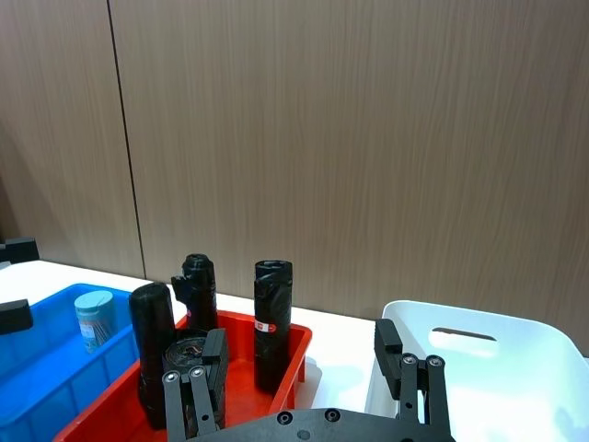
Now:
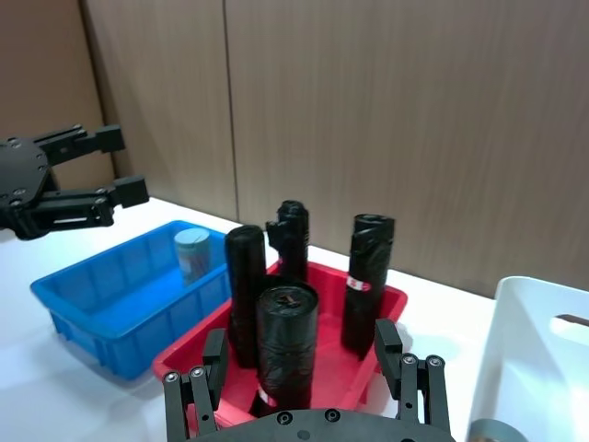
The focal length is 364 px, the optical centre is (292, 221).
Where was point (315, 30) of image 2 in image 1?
[208, 96]
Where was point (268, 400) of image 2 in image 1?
out of view
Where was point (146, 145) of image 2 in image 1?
[37, 206]
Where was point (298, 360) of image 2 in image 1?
hidden
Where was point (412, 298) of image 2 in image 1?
[315, 333]
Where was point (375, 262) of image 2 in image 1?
[278, 304]
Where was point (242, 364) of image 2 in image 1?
[154, 425]
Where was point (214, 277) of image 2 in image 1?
[121, 339]
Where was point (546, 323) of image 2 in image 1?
[426, 338]
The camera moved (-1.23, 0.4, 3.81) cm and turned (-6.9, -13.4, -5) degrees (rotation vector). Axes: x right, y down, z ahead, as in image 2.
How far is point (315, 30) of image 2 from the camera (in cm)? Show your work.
Same point in image 1: (208, 96)
Lens distortion: small
With the camera's turn undone = (208, 96) rotated by (6.9, 13.4, 5) degrees = (306, 45)
Disparity in y = 45 - 30 = 15 px
Pixels from centre = 45 - 221 = -176 px
Depth = (focal length * move down - pixels from centre * move ahead) / disparity = (364 * 0.4 - (-176) * 3.81) / 15 = (145.6 - (-670.56)) / 15 = 816.16 / 15 = 54.4 cm
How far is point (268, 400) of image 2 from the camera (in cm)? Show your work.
Same point in image 1: out of view, so can't triangulate
Depth ≈ 29.3 cm
